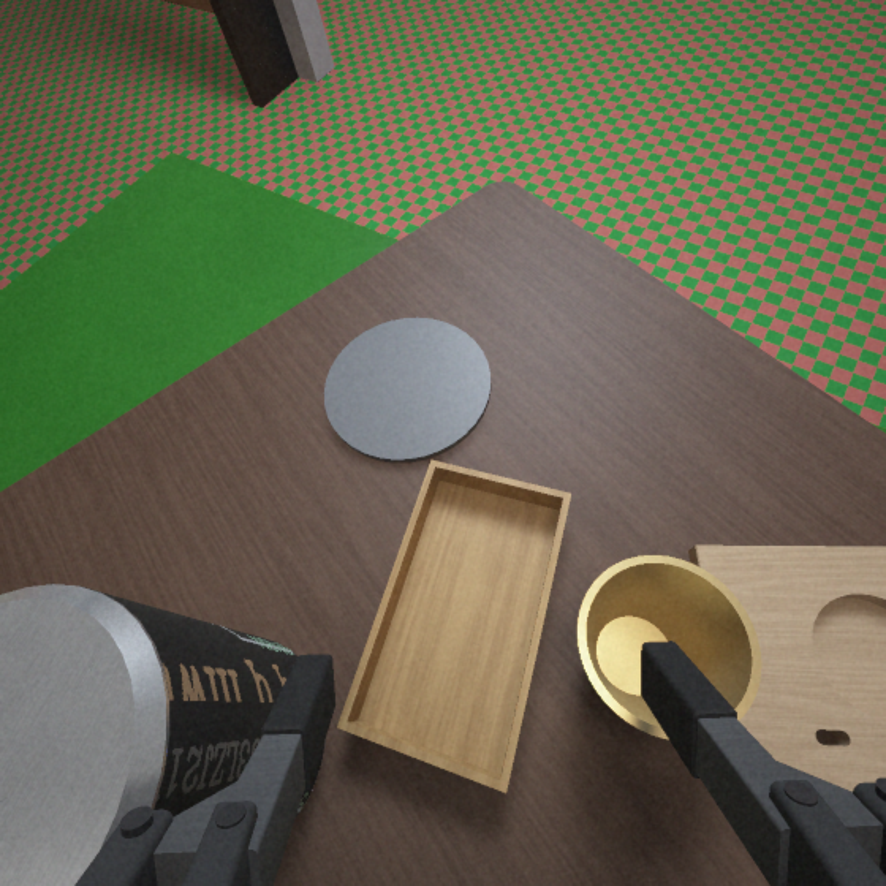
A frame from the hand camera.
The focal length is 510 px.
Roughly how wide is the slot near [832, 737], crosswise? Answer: 0.5cm.
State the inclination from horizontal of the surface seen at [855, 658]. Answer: 0 degrees.
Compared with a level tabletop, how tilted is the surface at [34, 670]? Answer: 0 degrees.
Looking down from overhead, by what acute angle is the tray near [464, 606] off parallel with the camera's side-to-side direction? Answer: 72 degrees.
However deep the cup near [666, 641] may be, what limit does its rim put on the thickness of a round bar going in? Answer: 4.7cm.
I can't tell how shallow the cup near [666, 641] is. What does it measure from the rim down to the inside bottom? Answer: 4.4cm.
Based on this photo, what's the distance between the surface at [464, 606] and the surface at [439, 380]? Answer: 11.1cm.
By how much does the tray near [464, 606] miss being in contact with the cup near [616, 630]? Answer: 1.5cm.
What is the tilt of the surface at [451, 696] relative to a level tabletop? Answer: 0 degrees.
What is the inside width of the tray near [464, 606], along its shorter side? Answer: 5.5cm.
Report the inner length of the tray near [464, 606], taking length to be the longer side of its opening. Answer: 10.1cm.
